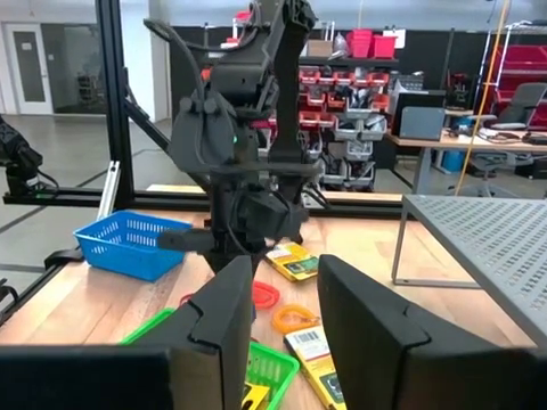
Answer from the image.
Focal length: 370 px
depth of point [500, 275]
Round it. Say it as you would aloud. Thirty-three centimetres.
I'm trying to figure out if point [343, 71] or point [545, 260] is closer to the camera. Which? Point [545, 260].
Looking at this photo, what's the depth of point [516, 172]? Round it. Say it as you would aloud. Three hundred seventy-seven centimetres.
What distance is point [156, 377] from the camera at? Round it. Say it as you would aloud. Three centimetres.
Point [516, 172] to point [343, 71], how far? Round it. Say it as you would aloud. Two hundred fifty-one centimetres.
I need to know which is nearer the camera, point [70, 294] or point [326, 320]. Point [326, 320].
